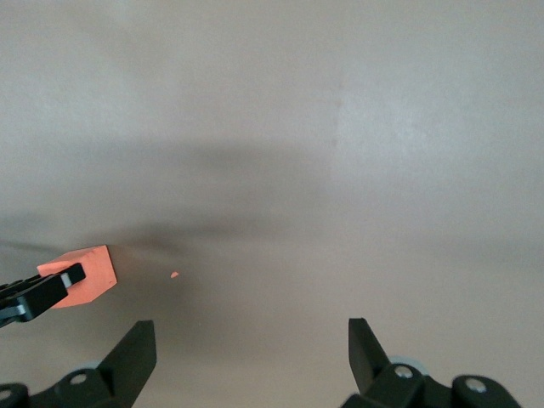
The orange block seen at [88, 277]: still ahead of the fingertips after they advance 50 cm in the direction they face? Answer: No
